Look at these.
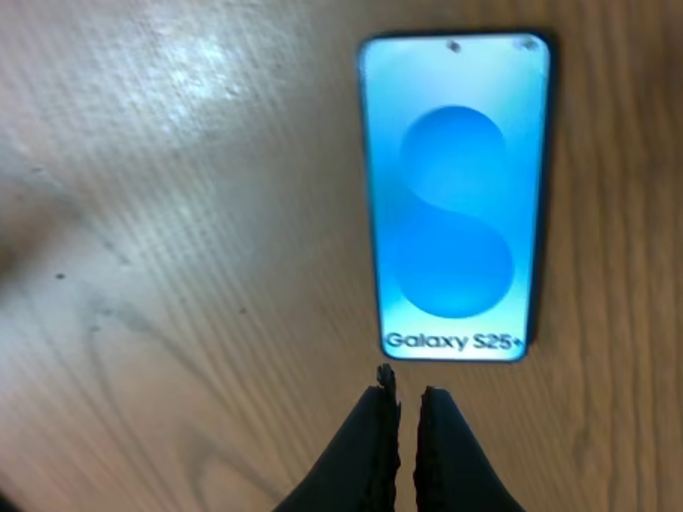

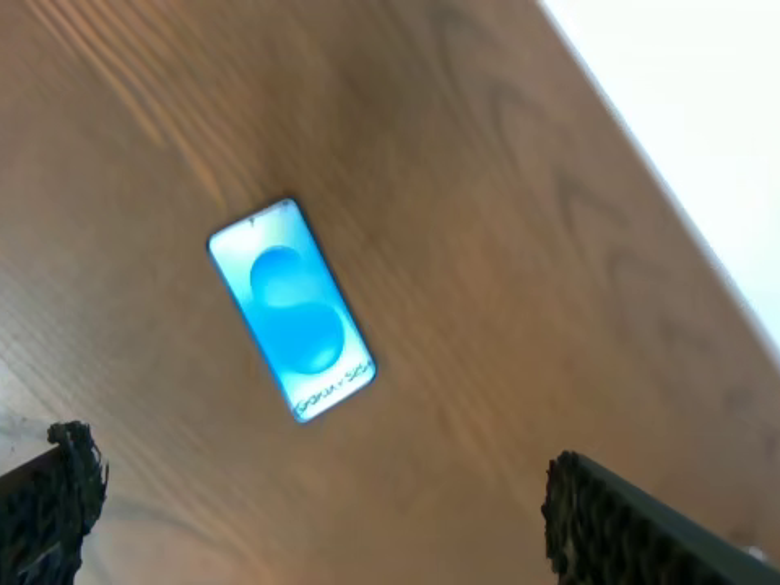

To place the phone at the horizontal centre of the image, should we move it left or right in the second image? Right
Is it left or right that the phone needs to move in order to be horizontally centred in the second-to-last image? Left
